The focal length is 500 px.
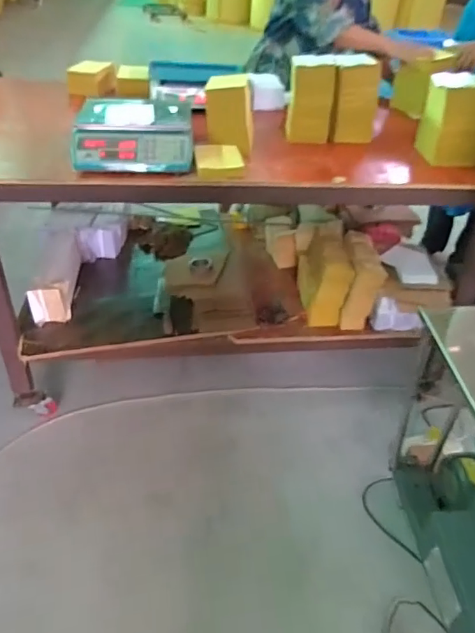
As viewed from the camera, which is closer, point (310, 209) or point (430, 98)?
point (430, 98)

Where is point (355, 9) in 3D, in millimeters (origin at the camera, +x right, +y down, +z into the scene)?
(449, -1168, 1835)

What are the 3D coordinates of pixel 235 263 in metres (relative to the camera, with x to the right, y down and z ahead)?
(-0.006, -0.175, 1.630)

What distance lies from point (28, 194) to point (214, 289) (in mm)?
585

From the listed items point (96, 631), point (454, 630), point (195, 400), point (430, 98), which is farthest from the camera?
point (195, 400)

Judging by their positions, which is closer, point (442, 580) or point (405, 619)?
point (442, 580)

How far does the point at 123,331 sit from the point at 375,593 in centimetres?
101.3

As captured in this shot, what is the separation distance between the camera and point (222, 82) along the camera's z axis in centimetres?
128.5

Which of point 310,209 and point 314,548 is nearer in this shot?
point 314,548

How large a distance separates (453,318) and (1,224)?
5.433 ft

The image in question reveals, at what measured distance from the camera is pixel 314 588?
4.380 feet

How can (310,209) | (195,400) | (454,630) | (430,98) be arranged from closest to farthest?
(454,630), (430,98), (195,400), (310,209)

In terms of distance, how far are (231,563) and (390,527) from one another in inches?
18.63

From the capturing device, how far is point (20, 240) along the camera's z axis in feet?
6.500

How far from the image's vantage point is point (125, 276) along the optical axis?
1.891 m

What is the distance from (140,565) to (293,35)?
181.9 centimetres

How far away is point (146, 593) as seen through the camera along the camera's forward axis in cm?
129.3

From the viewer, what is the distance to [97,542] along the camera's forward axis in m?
1.388

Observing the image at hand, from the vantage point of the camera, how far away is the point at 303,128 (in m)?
1.445

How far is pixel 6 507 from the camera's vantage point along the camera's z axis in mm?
1427

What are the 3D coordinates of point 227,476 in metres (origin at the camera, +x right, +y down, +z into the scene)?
(-0.029, 0.459, 1.478)

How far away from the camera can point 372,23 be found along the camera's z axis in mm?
1859

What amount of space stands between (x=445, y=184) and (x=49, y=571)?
4.809ft
